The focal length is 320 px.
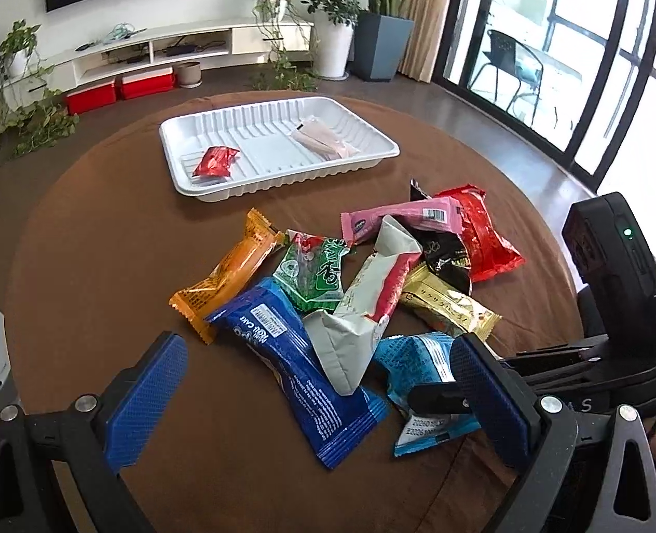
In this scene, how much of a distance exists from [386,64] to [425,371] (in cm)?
245.5

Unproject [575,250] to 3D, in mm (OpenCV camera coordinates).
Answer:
(131, -6, 133)

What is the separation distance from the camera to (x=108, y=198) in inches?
12.29

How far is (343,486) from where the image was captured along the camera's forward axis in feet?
0.57

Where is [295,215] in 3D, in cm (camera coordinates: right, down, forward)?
(-3.3, -5.2, 32.7)

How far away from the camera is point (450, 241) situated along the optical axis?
0.28 meters

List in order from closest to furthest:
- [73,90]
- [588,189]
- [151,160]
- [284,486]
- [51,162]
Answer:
[284,486] → [151,160] → [51,162] → [73,90] → [588,189]

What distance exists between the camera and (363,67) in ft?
6.77

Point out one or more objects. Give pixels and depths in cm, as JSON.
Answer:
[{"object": "red packet", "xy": [214, 162], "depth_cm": 33.8}, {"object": "pale stick", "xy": [323, 144], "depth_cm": 42.8}]

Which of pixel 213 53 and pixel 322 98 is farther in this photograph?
pixel 213 53

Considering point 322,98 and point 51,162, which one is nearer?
point 322,98

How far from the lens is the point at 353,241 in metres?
0.31

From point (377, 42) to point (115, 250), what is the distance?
7.444ft

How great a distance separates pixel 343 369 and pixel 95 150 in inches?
18.58

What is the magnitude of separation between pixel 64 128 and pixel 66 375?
181.1 cm

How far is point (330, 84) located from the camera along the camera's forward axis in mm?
1940

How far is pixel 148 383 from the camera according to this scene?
0.252ft

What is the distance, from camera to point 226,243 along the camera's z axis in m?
0.29
